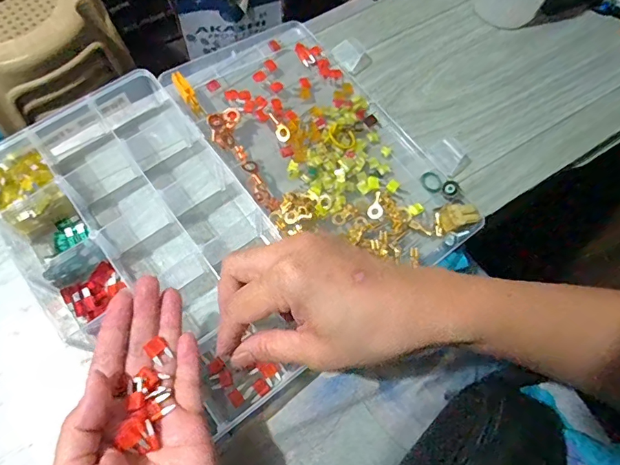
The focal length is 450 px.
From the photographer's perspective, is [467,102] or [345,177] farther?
[467,102]

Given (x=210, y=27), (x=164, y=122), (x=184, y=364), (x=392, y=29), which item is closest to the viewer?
(x=184, y=364)

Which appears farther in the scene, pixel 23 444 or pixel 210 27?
pixel 210 27

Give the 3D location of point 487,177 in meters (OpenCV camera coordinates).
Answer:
(0.164, -0.052, 0.426)

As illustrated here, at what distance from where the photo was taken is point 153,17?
128.8 centimetres

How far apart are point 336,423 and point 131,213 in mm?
239

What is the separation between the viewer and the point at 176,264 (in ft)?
1.21

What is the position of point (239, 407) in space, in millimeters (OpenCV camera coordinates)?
(-52, 129, 331)

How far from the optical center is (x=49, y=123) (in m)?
0.35

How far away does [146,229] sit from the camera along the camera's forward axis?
14.88 inches

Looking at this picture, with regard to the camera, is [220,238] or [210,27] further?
[210,27]

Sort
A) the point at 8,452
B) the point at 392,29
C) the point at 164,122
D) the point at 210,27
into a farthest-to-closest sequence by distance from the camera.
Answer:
the point at 210,27 → the point at 392,29 → the point at 164,122 → the point at 8,452

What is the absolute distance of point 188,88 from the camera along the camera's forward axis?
15.27 inches

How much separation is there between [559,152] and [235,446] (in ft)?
1.29

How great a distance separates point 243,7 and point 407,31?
2.178 ft

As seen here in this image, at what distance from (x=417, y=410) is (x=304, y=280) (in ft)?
0.53

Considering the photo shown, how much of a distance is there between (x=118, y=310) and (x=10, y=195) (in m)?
0.17

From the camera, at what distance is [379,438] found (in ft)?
1.05

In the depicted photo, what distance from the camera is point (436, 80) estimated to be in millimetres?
458

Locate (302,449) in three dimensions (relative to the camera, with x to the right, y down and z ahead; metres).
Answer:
(-0.006, 0.153, 0.318)

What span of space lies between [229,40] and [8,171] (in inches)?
33.32

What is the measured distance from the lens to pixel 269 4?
103.5 cm

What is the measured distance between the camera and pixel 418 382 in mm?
333
